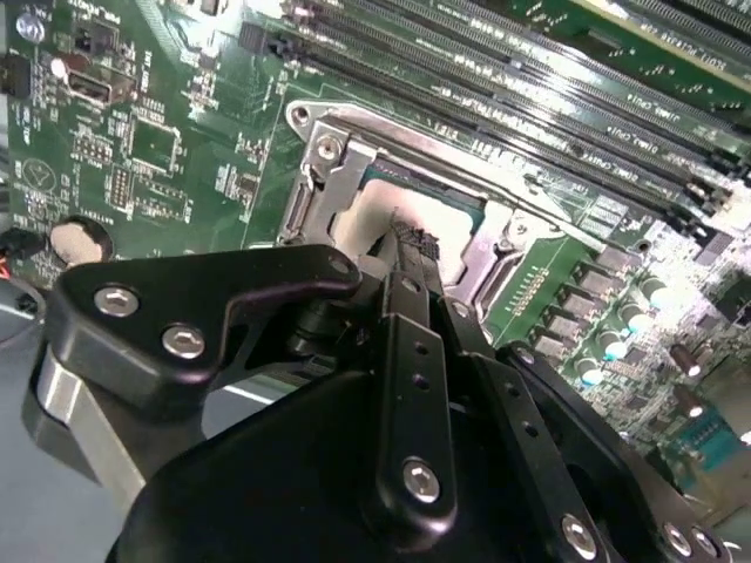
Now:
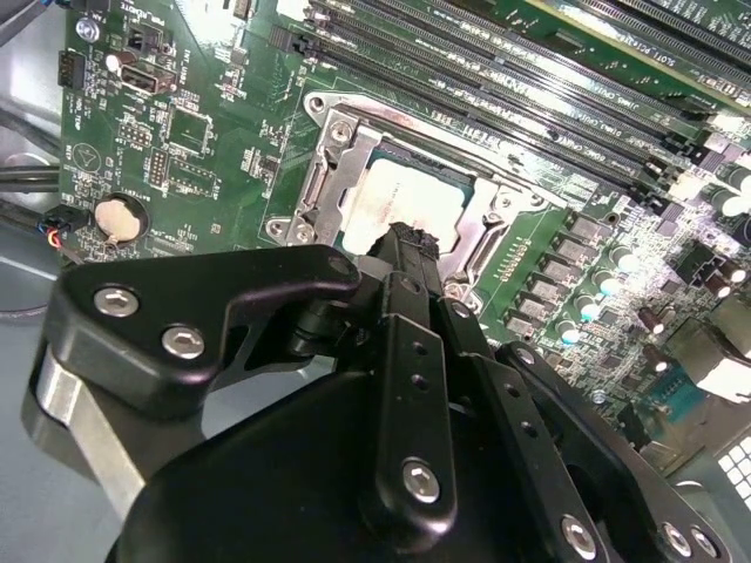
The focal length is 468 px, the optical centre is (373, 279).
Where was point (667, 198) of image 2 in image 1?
[711, 226]
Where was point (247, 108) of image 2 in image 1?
[219, 120]
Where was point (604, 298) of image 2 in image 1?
[631, 334]
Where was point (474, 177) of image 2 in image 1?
[485, 200]
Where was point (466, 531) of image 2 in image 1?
on the gripper
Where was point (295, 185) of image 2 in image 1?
[277, 208]
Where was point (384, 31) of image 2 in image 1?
[378, 29]
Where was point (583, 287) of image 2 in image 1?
[608, 322]
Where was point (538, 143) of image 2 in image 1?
[559, 161]
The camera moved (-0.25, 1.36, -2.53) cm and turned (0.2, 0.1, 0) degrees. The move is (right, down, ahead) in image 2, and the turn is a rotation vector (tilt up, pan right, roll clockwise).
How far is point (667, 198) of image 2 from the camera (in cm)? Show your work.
In image 1: (711, 226)
Lens distortion: small
Without the rotation = (711, 226) rotated by (-0.2, -0.1, 0) degrees = (710, 228)
Shift in x = 710 - 667 = 43 px
Pixels from centre = 710 - 373 = 337 px
Depth = (focal length * move right - pixels from centre * move ahead) / shift = (468 * (-0.25) - 337 * (-2.53)) / 43 = (-117 - (-852.61)) / 43 = 735.61 / 43 = 17.1 cm
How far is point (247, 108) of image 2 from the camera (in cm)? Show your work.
In image 1: (219, 120)
Lens distortion: small
Without the rotation = (219, 120) rotated by (-0.2, -0.1, 0) degrees = (218, 122)
Shift in x = 218 - 247 = -29 px
Pixels from centre = 218 - 373 = -155 px
Depth = (focal length * move right - pixels from centre * move ahead) / shift = (468 * (-0.25) - (-155) * (-2.53)) / (-29) = (-117 - 392.15) / (-29) = -509.15 / (-29) = 17.6 cm
